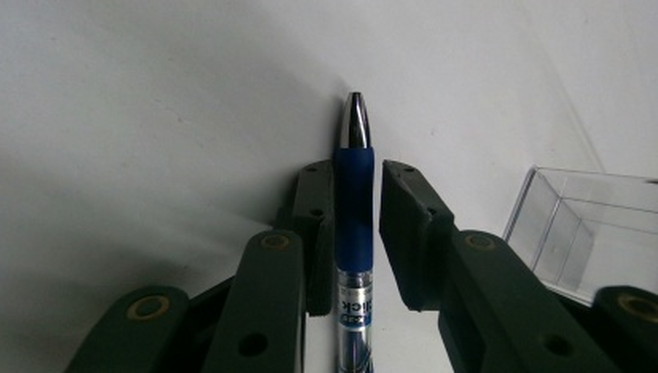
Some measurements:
Need depth of the surface at (297, 126) from the camera. [mm] Tell me briefly. Roughly 100mm.
Depth ordering question: the surface at (276, 219) in front of the surface at (59, 281) relative to the camera? Answer yes or no. no
Along the viewing direction, how far away is the surface at (233, 125)? [mm] Tell me briefly. Around 89mm.
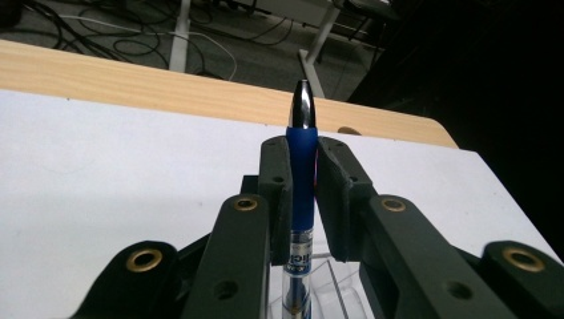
Need depth of the surface at (43, 75) from the camera. [mm] Tell me briefly. Roughly 298mm.
Depth ordering question: the surface at (354, 27) in front of the surface at (536, 239) relative to the camera? Answer yes or no. no
Along the viewing direction, how far away is the surface at (71, 206)? [mm] Tell me briefly. Around 212mm.
